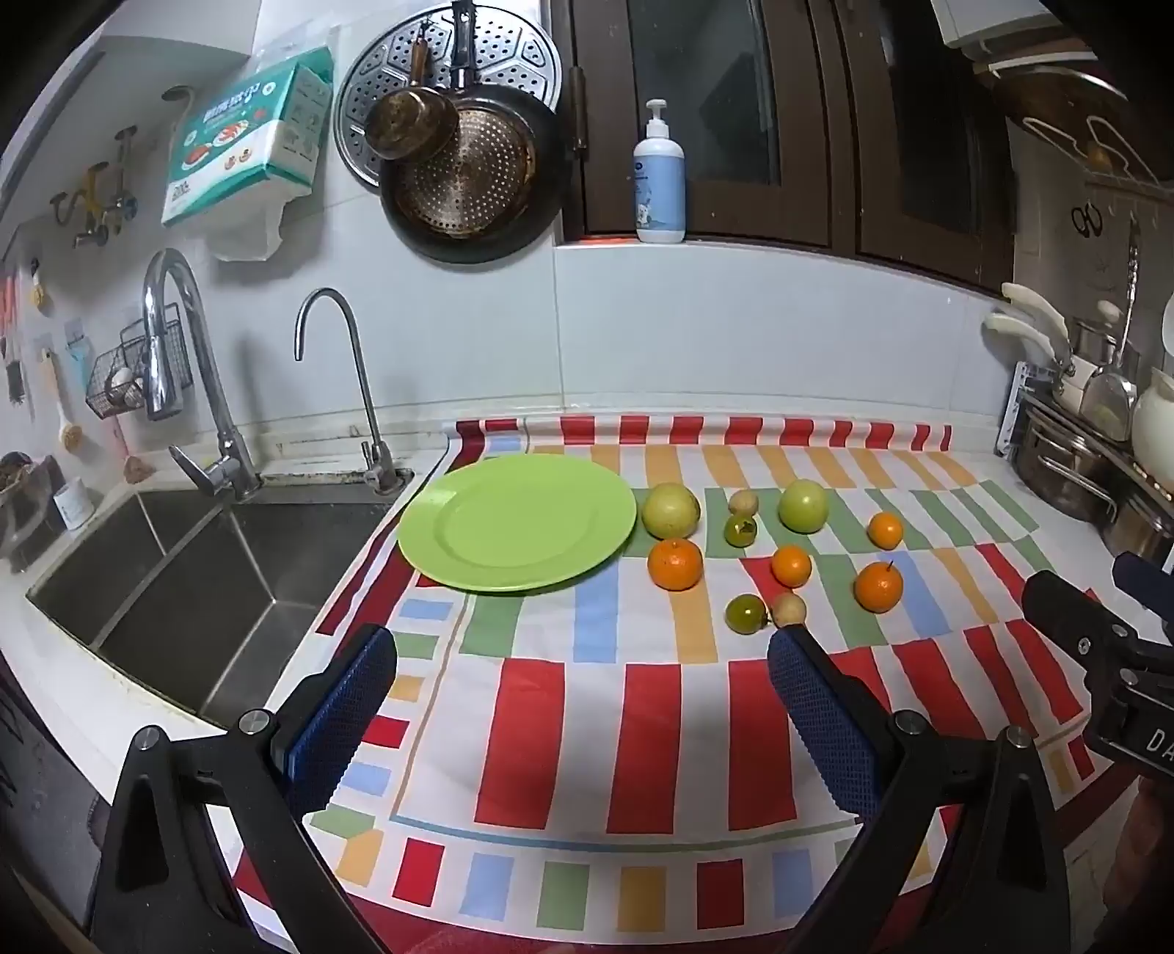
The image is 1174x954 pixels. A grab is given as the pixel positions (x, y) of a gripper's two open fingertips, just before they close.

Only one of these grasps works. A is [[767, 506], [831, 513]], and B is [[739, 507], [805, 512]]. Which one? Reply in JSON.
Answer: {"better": "A", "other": "finger_hits_object"}

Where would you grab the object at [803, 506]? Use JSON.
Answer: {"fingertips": [[775, 497], [820, 539]]}

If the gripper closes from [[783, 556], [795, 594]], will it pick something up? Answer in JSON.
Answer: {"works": true}

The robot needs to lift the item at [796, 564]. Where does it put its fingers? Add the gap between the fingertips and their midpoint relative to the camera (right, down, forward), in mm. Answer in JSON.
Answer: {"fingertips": [[745, 578], [828, 570]], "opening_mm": 77, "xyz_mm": [168, 61, 335]}

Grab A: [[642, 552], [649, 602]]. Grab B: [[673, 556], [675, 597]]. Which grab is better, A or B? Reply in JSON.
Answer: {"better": "B", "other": "slips"}

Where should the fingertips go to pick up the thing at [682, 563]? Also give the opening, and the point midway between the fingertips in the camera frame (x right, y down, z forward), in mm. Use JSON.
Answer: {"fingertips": [[626, 573], [721, 577]], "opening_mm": 75, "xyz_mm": [72, 60, 343]}

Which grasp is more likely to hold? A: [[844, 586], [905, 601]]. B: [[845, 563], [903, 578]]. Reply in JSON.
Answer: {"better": "A", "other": "misses"}

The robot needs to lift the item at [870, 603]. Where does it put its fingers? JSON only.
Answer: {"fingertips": [[847, 571], [903, 620]]}

